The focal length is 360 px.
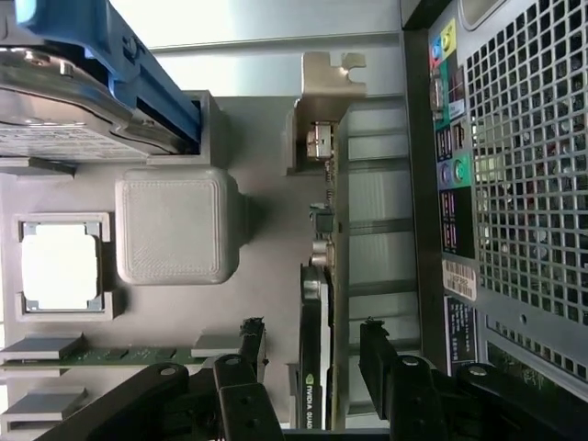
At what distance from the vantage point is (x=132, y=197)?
0.088 meters

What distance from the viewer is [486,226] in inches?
6.67

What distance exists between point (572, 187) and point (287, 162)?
122mm

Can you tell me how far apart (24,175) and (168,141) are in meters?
0.118

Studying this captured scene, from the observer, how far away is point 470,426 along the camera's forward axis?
0.090 metres

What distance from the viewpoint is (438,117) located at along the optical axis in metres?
0.203

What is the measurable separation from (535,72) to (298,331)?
0.181m

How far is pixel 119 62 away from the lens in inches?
3.67

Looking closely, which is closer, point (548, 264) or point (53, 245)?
point (548, 264)

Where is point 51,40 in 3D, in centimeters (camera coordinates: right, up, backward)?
(-5.1, 3.9, -7.6)

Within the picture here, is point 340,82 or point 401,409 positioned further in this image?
point 340,82

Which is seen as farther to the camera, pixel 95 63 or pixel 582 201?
pixel 582 201

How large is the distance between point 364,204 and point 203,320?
126mm

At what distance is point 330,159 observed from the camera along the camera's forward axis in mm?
155

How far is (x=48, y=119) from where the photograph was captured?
11.8 cm

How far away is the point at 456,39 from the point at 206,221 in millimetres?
169

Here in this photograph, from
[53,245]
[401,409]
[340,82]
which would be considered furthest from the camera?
[53,245]

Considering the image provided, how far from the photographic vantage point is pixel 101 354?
8.56 inches

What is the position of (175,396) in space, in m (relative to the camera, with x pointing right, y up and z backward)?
(-0.030, -0.044, -0.093)

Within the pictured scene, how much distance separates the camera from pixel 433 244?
21.8 centimetres

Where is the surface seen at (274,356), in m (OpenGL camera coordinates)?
(-0.012, -0.084, -0.231)

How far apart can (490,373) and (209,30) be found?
23.5cm

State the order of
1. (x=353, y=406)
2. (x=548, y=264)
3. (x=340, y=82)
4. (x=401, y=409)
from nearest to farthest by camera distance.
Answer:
(x=401, y=409) → (x=340, y=82) → (x=548, y=264) → (x=353, y=406)
